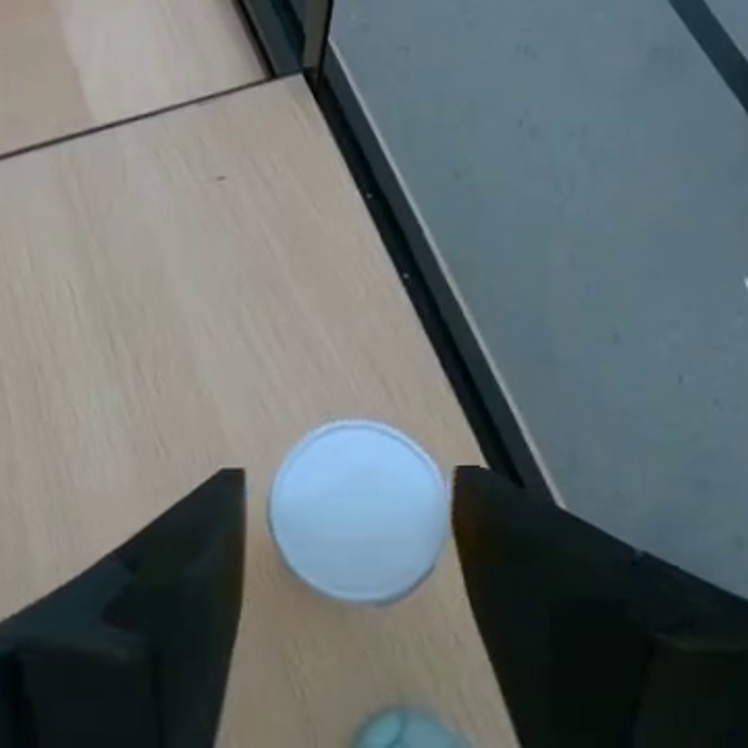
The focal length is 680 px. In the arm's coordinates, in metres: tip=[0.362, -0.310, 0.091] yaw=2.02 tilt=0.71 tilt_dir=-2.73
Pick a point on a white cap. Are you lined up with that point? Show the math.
White cap: pixel (358, 512)
Going straight down, the gripper lands at: (349, 494)
Offset right in the image ≈ 0.000 m
Offset up in the image ≈ -0.004 m
Image right, in the arm's axes = (cos(yaw), sin(yaw)) = (cos(2.02), sin(2.02)) = (-0.434, 0.901)
Image up, in the arm's axes = (-sin(yaw), cos(yaw)) = (-0.901, -0.434)
Move = offset right × image right + offset up × image up = 0.000 × (-0.434, 0.901) + (-0.004) × (-0.901, -0.434) = (0.004, 0.002) m
New position = tip + move = (0.362, -0.310) + (0.004, 0.002) = (0.366, -0.308) m
Distance to move = √(0.004² + 0.002²) = 0.004 m
Lined up (within 0.02 m)? 0.004 < 0.02, so yes
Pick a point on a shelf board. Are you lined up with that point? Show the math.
Shelf board: pixel (32, 375)
Going straight down, the gripper lands at: (349, 494)
Offset right in the image ≈ -0.070 m
Offset up in the image ≈ 0.037 m
Image right, in the arm's axes = (cos(yaw), sin(yaw)) = (cos(2.02), sin(2.02)) = (-0.434, 0.901)
Image up, in the arm's axes = (-sin(yaw), cos(yaw)) = (-0.901, -0.434)
Move = offset right × image right + offset up × image up = -0.070 × (-0.434, 0.901) + 0.037 × (-0.901, -0.434) = (-0.003, -0.079) m
New position = tip + move = (0.362, -0.310) + (-0.003, -0.079) = (0.359, -0.389) m
Distance to move = √((-0.003)² + (-0.079)²) = 0.079 m
Lined up (within 0.02 m)? 0.079 ≥ 0.02, so no
